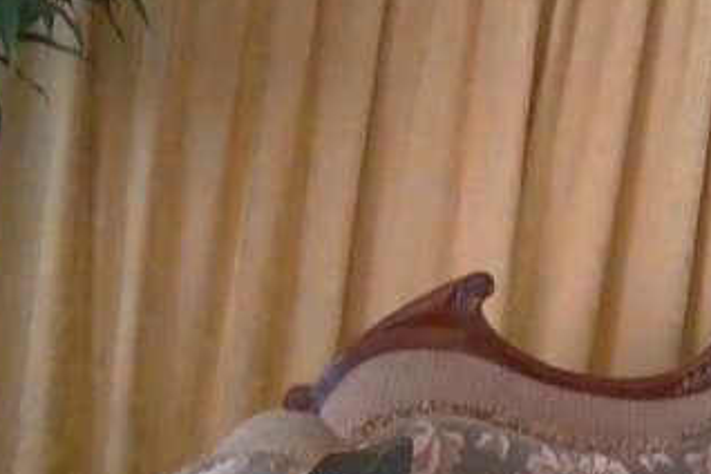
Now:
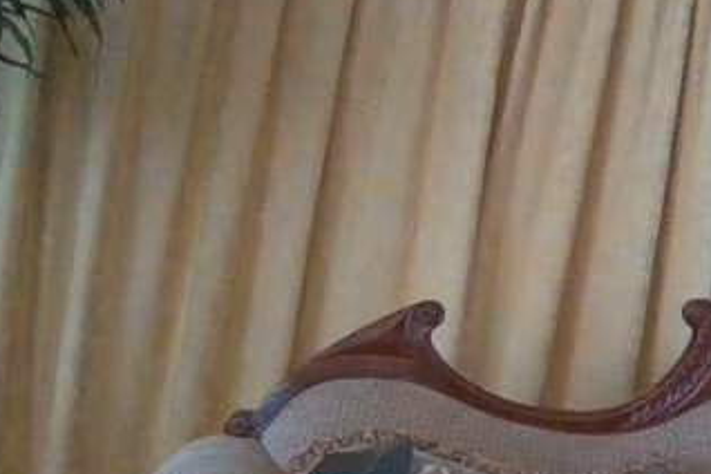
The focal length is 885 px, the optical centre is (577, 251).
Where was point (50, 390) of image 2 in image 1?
[108, 370]
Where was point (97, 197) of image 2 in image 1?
[145, 180]
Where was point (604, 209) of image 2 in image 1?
[646, 176]
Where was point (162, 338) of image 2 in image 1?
[214, 317]
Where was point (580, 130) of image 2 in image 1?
[619, 99]
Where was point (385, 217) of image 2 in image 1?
[428, 192]
